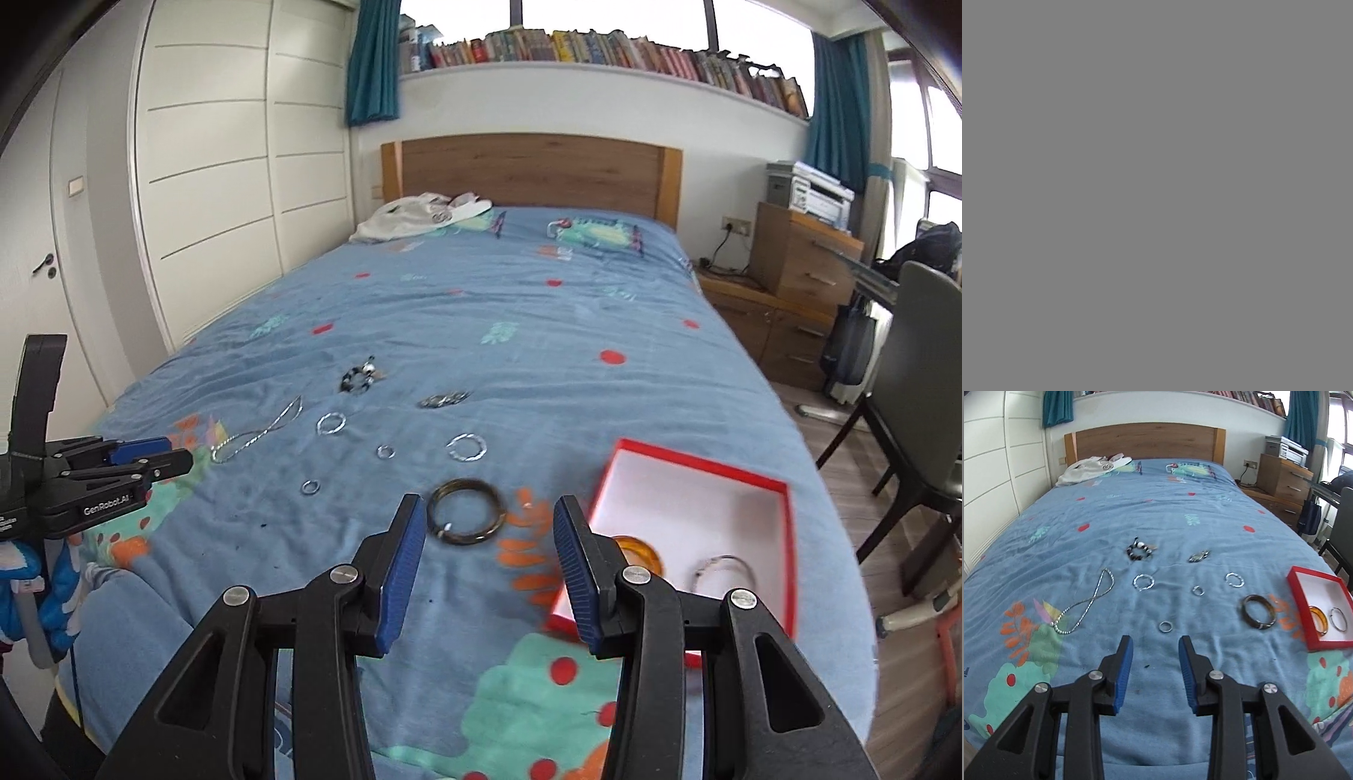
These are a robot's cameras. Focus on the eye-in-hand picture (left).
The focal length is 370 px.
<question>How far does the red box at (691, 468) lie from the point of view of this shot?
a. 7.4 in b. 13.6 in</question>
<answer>b.</answer>
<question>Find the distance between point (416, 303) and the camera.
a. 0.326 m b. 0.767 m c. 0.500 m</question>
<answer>b.</answer>
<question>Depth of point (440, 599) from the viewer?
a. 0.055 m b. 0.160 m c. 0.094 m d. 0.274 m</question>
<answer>d.</answer>
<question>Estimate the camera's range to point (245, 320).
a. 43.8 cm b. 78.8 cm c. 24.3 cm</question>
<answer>b.</answer>
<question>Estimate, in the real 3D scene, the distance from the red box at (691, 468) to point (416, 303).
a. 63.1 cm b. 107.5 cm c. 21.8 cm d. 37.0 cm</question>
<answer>a.</answer>
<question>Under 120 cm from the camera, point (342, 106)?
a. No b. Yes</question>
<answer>a.</answer>
